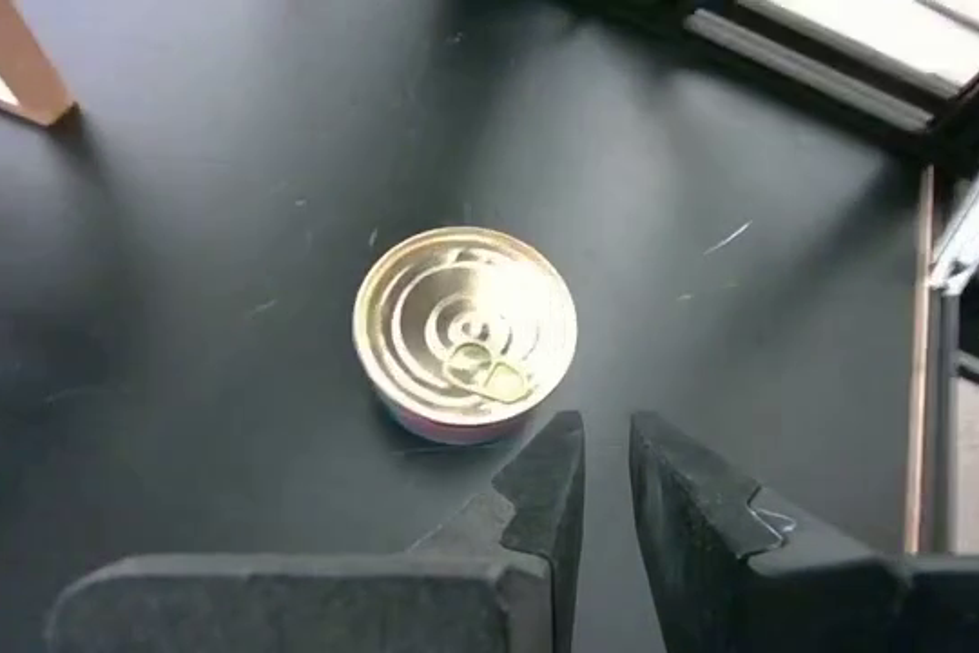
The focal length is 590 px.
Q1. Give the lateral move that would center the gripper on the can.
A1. Left: 0.047 m

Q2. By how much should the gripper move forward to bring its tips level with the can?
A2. Around 0.124 m

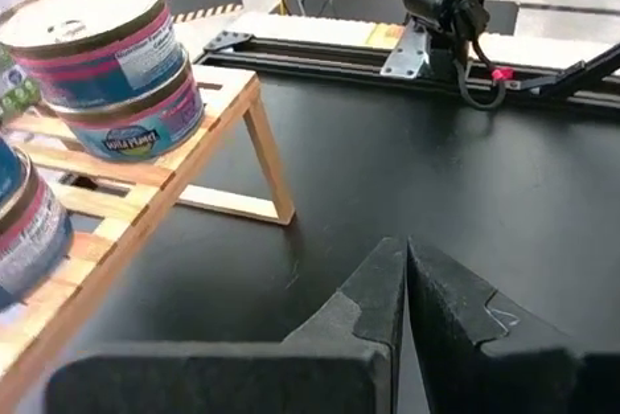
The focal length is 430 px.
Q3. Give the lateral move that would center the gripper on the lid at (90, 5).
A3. Left: 0.161 m

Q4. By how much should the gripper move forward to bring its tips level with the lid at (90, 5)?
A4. Around 0.153 m

